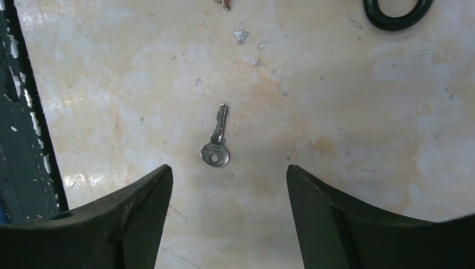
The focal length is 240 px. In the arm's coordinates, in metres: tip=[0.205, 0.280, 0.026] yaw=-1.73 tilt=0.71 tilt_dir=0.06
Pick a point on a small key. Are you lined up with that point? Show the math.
Small key: pixel (215, 152)
Going straight down, the gripper lands at: (236, 162)
Offset right in the picture ≈ -0.014 m
Offset up in the picture ≈ 0.007 m
Picture right, in the arm's axes = (cos(yaw), sin(yaw)) = (cos(-1.73), sin(-1.73)) = (-0.159, -0.987)
Picture up, in the arm's axes = (-sin(yaw), cos(yaw)) = (0.987, -0.159)
Move = offset right × picture right + offset up × picture up = -0.014 × (-0.159, -0.987) + 0.007 × (0.987, -0.159) = (0.009, 0.013) m
New position = tip + move = (0.205, 0.280) + (0.009, 0.013) = (0.214, 0.293) m
Length of the move = √(0.009² + 0.013²) = 0.016 m
Lined up (within 0.02 m)? 0.016 < 0.02, so yes
